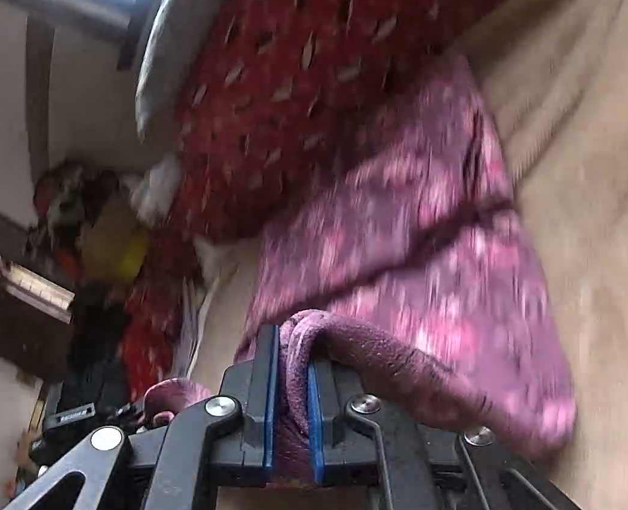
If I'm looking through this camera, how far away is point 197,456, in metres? 0.061
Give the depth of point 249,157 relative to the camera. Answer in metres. 0.640
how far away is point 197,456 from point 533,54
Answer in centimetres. 33.8
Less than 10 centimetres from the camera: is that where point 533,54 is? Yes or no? No
